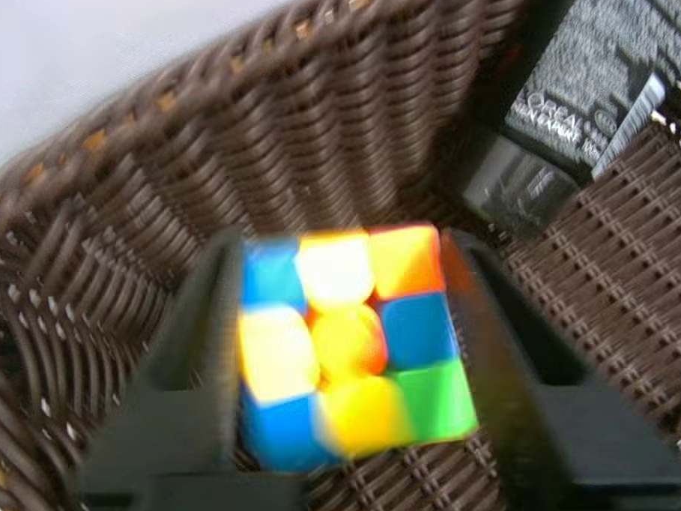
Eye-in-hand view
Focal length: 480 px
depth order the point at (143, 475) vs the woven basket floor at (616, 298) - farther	woven basket floor at (616, 298)
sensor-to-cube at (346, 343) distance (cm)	12.7
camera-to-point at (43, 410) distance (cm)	10.1
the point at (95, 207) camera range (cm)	12.3
